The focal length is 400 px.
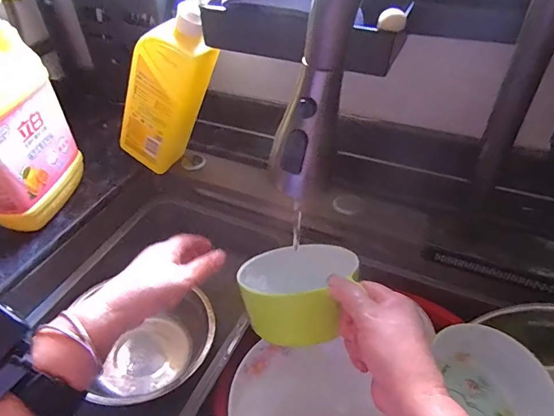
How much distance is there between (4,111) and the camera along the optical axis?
1.325ft

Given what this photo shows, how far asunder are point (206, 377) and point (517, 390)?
12.21 inches

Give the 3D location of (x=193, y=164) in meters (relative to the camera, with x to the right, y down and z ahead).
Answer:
(-0.130, -0.065, 0.618)

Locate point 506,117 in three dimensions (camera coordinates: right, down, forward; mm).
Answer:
(198, -77, 373)

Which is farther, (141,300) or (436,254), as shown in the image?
(436,254)

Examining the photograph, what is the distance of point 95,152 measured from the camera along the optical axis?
2.018 ft

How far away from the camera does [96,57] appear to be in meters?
0.605

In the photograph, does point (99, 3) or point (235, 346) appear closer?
point (235, 346)

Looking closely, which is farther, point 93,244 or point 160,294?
point 93,244

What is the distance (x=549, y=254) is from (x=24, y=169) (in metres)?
0.582

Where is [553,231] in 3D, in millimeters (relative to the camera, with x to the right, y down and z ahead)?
(300, 27, 460)

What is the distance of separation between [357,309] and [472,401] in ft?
0.680

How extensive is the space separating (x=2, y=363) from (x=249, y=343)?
0.256 m

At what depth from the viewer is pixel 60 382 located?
0.269 m

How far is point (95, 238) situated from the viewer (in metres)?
0.534

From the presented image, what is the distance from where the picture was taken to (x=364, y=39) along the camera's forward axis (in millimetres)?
372

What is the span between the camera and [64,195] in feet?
1.654

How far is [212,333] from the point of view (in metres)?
0.480

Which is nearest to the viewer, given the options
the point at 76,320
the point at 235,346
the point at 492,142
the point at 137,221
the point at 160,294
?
the point at 76,320

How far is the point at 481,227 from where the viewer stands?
479 millimetres

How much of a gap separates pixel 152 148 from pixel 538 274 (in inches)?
19.21

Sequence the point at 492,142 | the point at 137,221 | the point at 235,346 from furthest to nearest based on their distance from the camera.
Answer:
1. the point at 137,221
2. the point at 235,346
3. the point at 492,142

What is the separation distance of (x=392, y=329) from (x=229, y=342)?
0.219 m
